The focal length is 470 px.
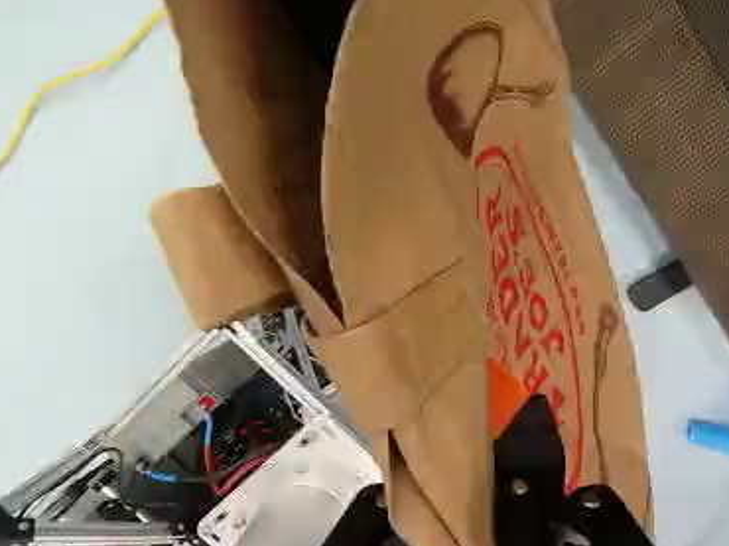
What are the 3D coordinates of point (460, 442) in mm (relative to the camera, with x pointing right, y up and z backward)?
(24, -44, -118)

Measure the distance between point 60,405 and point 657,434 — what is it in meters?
1.544

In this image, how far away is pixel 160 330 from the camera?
51.87 inches

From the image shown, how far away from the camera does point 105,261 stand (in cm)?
131.9

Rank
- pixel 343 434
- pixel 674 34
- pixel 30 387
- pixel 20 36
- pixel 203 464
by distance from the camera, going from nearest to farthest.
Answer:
pixel 674 34
pixel 343 434
pixel 203 464
pixel 20 36
pixel 30 387

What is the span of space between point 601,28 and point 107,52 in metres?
1.148

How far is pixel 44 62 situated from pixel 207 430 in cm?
97.5

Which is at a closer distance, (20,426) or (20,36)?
(20,36)

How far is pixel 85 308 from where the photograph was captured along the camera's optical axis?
53.37 inches

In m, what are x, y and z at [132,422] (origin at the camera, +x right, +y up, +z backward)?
(-0.309, -0.210, -0.737)

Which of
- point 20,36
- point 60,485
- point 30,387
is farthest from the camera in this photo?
point 30,387

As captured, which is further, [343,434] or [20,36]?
[20,36]

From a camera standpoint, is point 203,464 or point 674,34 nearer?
point 674,34

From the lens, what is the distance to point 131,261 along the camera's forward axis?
130.3cm

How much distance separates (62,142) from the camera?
1287mm

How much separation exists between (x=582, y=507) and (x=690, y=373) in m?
1.156

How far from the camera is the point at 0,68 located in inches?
50.71

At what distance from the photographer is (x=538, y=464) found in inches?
5.11

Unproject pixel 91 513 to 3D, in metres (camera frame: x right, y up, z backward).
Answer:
(-0.402, -0.368, -0.813)

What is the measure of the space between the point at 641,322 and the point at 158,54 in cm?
125.0

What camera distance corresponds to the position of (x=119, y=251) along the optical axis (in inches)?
51.38

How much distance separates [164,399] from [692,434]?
1.103m

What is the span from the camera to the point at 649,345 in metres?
1.005
